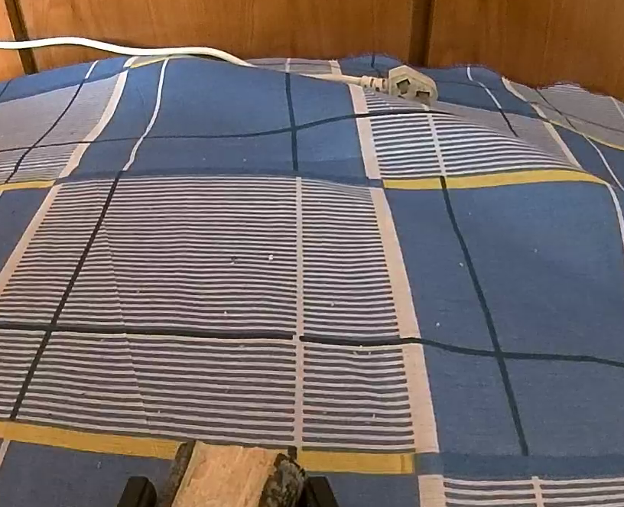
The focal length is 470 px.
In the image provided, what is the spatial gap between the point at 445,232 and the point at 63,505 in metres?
0.189

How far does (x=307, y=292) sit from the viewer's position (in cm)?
17.8

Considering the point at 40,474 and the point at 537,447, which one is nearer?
the point at 40,474

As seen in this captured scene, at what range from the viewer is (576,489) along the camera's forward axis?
0.397ft

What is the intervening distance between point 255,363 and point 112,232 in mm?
99

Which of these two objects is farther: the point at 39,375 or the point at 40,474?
the point at 39,375

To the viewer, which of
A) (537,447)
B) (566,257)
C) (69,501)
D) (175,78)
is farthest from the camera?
(175,78)

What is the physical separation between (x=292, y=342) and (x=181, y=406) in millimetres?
44

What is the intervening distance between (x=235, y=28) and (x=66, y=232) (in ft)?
0.933

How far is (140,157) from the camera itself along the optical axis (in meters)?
0.251

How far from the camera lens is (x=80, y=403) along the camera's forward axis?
13.1 centimetres

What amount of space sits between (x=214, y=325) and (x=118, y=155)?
14.5cm

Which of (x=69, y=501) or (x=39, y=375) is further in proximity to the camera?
(x=39, y=375)

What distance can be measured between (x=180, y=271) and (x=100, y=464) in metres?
0.086

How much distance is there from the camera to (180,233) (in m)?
0.201

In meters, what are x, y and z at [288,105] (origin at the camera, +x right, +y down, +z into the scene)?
(-0.011, -0.090, 0.275)

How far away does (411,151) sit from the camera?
249mm

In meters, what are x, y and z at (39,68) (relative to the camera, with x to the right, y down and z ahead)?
(-0.262, -0.208, 0.402)

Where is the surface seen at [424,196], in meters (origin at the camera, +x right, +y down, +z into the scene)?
(0.057, -0.031, 0.235)

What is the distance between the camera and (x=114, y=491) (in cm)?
10.9

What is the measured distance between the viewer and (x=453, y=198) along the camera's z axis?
0.768ft

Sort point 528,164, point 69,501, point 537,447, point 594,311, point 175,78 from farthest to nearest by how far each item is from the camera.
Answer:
point 175,78 > point 528,164 > point 594,311 > point 537,447 > point 69,501

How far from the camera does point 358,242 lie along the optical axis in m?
0.203
